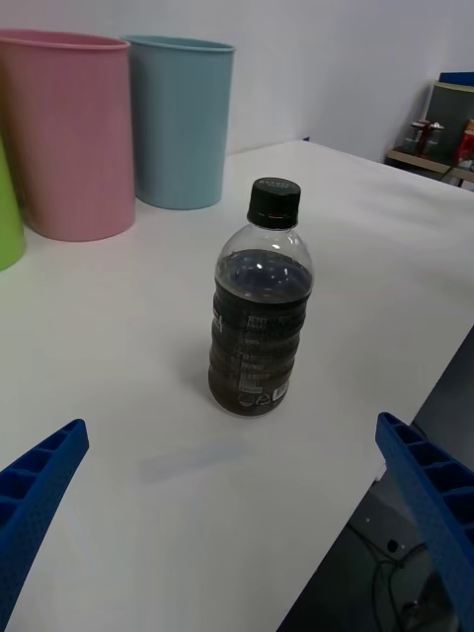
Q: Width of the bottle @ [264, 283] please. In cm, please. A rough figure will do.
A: Somewhere near 6 cm.
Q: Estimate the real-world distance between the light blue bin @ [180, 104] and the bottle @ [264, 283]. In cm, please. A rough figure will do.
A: Roughly 41 cm.
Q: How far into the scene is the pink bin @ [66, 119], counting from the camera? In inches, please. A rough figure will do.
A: That's 17 in.
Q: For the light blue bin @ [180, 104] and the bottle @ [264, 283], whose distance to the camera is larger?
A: That's the light blue bin.
